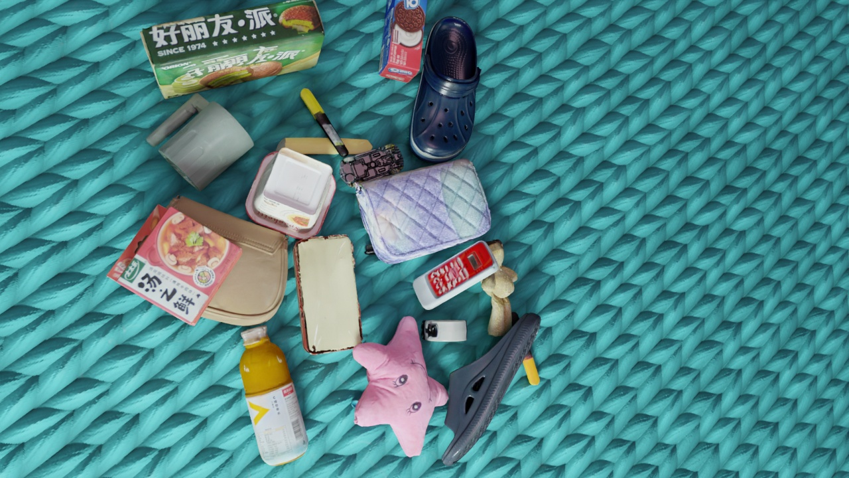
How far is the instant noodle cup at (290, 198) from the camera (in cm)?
87.2
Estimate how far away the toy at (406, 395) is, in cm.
89.1
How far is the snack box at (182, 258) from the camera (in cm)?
76.5
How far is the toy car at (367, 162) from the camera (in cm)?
95.5
